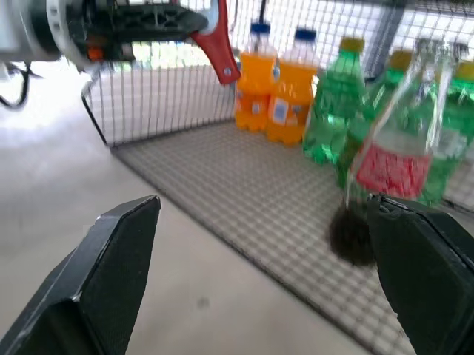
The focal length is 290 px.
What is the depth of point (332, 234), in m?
0.272
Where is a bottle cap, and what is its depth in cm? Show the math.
Pixel: (351, 44)
Edges: (341, 42), (364, 46)
Apparent size = √((364 − 341)² + (46 − 42)²) = 23 px
Real size ≈ 2.6 cm
Depth = focal length × real size / apparent size = 290 × 2.6 / 23 = 32.8 cm
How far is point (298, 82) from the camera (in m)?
0.389
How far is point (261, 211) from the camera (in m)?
0.300
